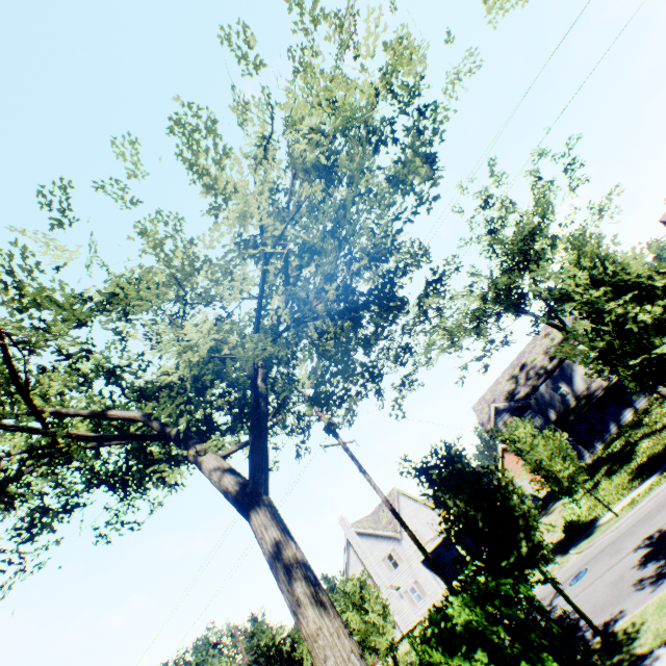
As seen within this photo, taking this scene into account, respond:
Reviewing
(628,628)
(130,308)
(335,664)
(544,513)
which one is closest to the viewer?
(335,664)

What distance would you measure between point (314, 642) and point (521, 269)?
81.9ft

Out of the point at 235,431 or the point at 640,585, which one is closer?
the point at 235,431

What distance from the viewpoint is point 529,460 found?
1762 cm

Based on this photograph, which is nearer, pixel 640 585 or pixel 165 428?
pixel 165 428

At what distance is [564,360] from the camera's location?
3244 cm

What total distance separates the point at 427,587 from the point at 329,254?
41240 millimetres

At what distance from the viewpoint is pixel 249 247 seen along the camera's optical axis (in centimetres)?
446

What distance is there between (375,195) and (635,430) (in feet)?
99.1

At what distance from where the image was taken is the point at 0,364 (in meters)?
5.46

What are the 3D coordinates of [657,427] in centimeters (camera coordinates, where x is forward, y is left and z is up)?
(2191, -2132, -620)

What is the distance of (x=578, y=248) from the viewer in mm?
8930

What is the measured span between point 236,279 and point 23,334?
3.80 meters

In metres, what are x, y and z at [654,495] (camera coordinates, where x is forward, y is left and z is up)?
(14.96, -14.42, -7.32)

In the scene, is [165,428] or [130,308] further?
[165,428]

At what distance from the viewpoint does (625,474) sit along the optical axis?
20328 millimetres

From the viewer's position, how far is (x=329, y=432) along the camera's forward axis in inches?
175

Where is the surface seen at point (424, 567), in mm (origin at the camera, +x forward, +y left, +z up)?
(34844, -9528, -24554)

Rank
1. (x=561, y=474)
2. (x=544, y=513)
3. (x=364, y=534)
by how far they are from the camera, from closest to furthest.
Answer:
1. (x=561, y=474)
2. (x=544, y=513)
3. (x=364, y=534)

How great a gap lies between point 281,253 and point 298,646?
1754 centimetres

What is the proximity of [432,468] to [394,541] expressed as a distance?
105ft

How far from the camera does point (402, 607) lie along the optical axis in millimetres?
34750

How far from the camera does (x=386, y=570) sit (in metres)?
37.0
